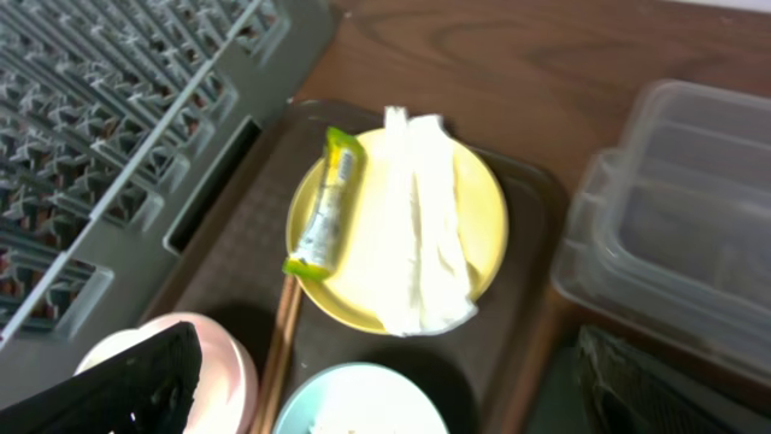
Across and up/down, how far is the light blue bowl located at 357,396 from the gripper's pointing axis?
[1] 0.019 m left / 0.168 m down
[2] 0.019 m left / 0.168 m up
1
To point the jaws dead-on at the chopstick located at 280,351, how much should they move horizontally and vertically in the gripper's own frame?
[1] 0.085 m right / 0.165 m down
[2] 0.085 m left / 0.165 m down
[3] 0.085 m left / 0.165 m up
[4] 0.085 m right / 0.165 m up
2
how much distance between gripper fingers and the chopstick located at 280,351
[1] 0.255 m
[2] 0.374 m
1
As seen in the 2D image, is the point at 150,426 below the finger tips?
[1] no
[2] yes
2
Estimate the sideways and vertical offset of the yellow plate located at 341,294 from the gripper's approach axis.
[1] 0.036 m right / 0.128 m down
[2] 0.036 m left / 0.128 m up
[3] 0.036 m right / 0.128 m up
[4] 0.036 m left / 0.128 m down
4
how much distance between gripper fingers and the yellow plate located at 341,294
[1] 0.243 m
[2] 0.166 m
1
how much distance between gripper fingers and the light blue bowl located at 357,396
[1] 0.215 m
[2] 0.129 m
1
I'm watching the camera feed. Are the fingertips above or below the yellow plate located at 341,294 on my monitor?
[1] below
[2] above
1
